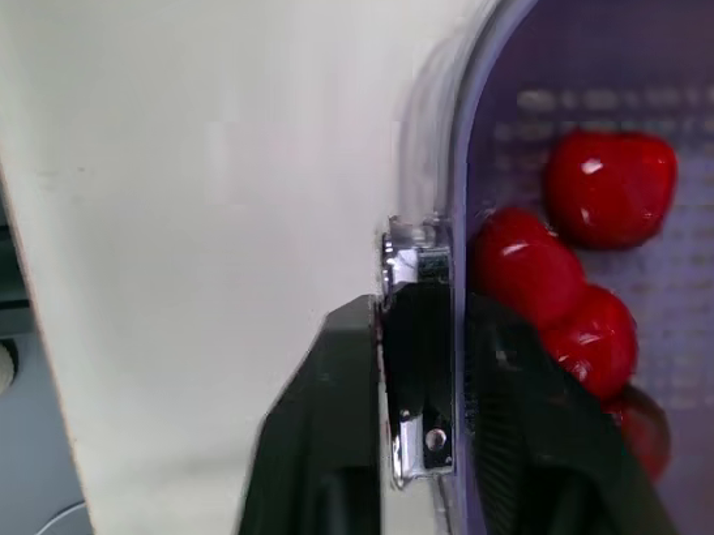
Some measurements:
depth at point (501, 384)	3in.
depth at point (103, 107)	5in.
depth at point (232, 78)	5in.
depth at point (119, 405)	6in.
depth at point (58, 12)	5in.
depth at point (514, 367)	3in.
